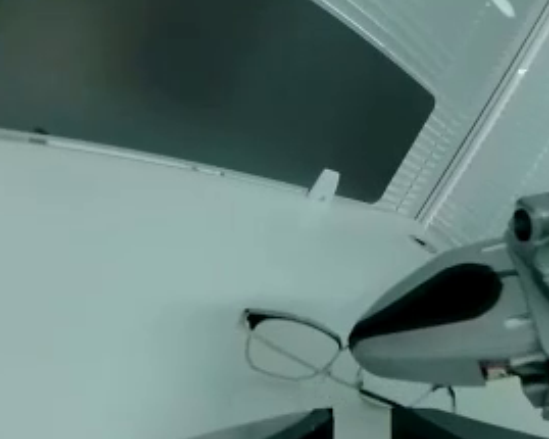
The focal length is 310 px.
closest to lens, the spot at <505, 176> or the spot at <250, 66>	the spot at <250, 66>
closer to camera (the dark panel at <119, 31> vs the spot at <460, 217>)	the dark panel at <119, 31>
